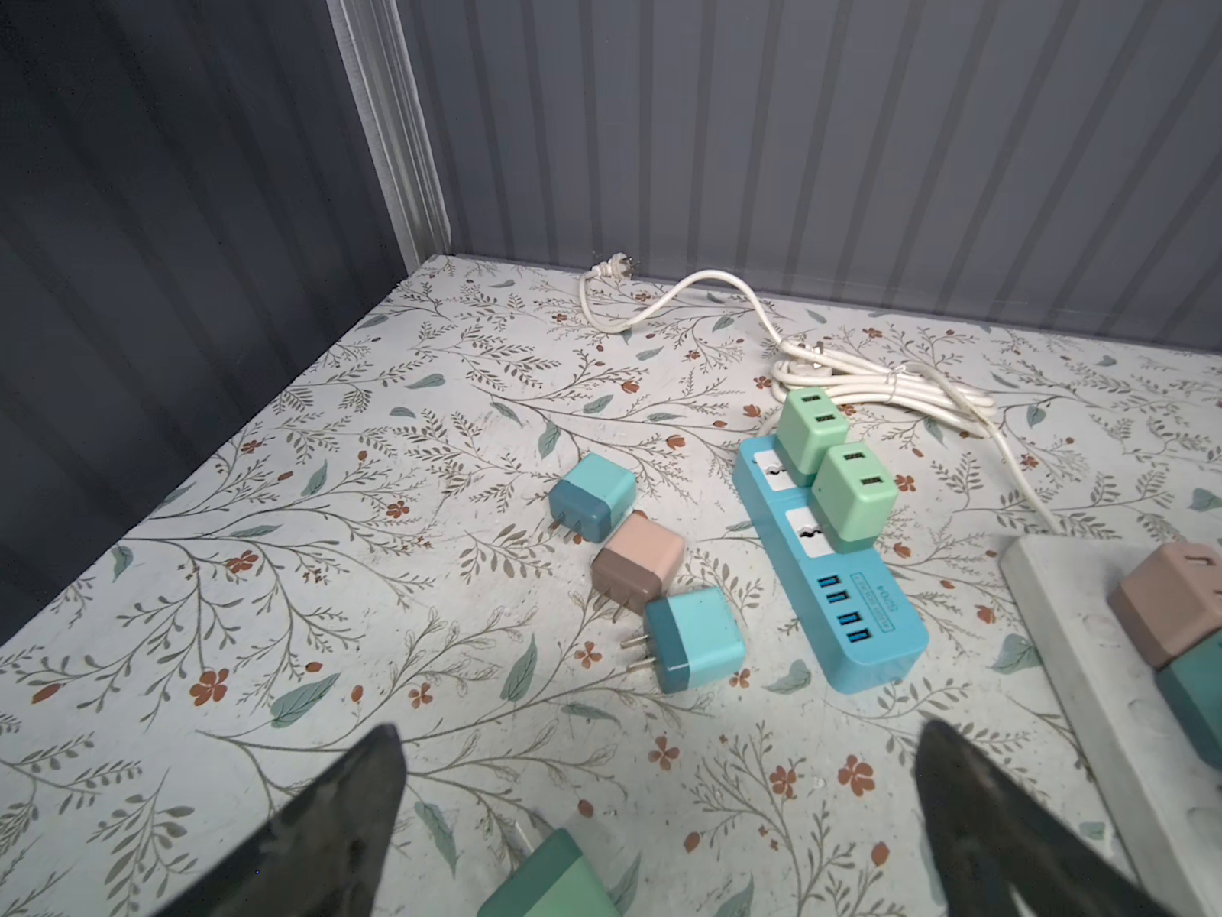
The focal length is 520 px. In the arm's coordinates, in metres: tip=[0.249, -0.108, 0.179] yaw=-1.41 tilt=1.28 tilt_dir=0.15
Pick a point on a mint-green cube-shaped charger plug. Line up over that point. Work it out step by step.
Mint-green cube-shaped charger plug: pixel (813, 428)
Spot straight below the gripper: (639, 915)
Error right in the picture ≈ 0.097 m
Error up in the picture ≈ 0.197 m
Picture right, in the arm's axes = (cos(yaw), sin(yaw)) = (cos(-1.41), sin(-1.41)) = (0.160, -0.987)
Picture up, in the arm's axes = (-sin(yaw), cos(yaw)) = (0.987, 0.160)
Move = error right × picture right + error up × picture up = 0.097 × (0.160, -0.987) + 0.197 × (0.987, 0.160) = (0.210, -0.064) m
Goal = tip + move = (0.249, -0.108) + (0.210, -0.064) = (0.459, -0.172) m
Length of the move = √(0.210² + (-0.064)²) = 0.220 m
Already lined up (within 0.02 m)? 0.220 ≥ 0.02, so no
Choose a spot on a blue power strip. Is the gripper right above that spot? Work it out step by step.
Blue power strip: pixel (853, 609)
Spot straight below the gripper: (639, 915)
Error right in the picture ≈ 0.112 m
Error up in the picture ≈ 0.114 m
Picture right, in the arm's axes = (cos(yaw), sin(yaw)) = (cos(-1.41), sin(-1.41)) = (0.160, -0.987)
Picture up, in the arm's axes = (-sin(yaw), cos(yaw)) = (0.987, 0.160)
Move = error right × picture right + error up × picture up = 0.112 × (0.160, -0.987) + 0.114 × (0.987, 0.160) = (0.130, -0.092) m
Goal = tip + move = (0.249, -0.108) + (0.130, -0.092) = (0.379, -0.200) m
Length of the move = √(0.130² + (-0.092)²) = 0.159 m
Lined up (within 0.02 m)? 0.159 ≥ 0.02, so no
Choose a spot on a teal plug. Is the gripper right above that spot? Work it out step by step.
Teal plug: pixel (695, 644)
Spot straight below the gripper: (639, 915)
Error right in the picture ≈ 0.027 m
Error up in the picture ≈ 0.096 m
Picture right, in the arm's axes = (cos(yaw), sin(yaw)) = (cos(-1.41), sin(-1.41)) = (0.160, -0.987)
Picture up, in the arm's axes = (-sin(yaw), cos(yaw)) = (0.987, 0.160)
Move = error right × picture right + error up × picture up = 0.027 × (0.160, -0.987) + 0.096 × (0.987, 0.160) = (0.099, -0.011) m
Goal = tip + move = (0.249, -0.108) + (0.099, -0.011) = (0.348, -0.119) m
Length of the move = √(0.099² + (-0.011)²) = 0.100 m
Lined up (within 0.02 m)? 0.100 ≥ 0.02, so no
